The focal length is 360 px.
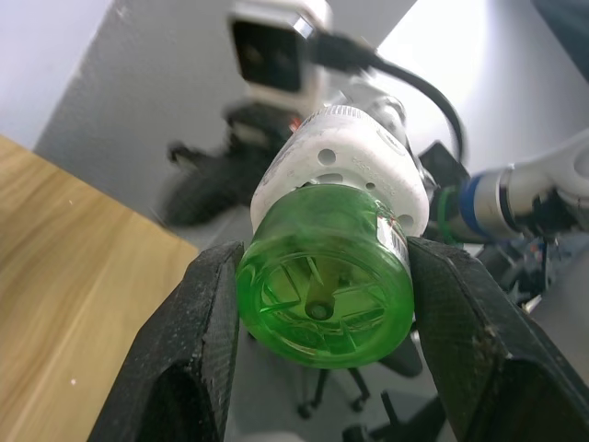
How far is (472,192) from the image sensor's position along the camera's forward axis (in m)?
0.303

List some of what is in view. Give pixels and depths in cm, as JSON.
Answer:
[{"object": "green liquid bottle", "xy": [322, 296], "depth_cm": 8.8}]

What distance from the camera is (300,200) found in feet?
0.329

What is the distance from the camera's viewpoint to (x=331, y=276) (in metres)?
0.085

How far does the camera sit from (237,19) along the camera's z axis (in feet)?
0.550

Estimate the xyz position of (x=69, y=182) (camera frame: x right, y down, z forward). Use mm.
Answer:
(-274, -41, 445)

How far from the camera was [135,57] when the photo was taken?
1.914 ft

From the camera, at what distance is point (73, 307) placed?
326 mm

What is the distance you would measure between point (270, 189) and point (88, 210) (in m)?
0.388

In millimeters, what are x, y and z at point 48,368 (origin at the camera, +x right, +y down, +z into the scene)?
(-187, 117, 276)

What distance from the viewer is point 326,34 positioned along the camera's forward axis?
6.53 inches

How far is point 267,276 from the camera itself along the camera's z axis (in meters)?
0.087

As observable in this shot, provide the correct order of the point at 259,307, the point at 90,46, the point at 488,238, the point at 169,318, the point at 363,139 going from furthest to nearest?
the point at 90,46, the point at 488,238, the point at 363,139, the point at 259,307, the point at 169,318

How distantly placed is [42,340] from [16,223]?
130mm

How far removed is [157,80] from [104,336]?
446 mm

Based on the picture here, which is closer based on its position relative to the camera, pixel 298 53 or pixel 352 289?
pixel 352 289

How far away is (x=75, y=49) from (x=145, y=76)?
0.106 meters

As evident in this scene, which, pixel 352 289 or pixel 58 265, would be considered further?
pixel 58 265
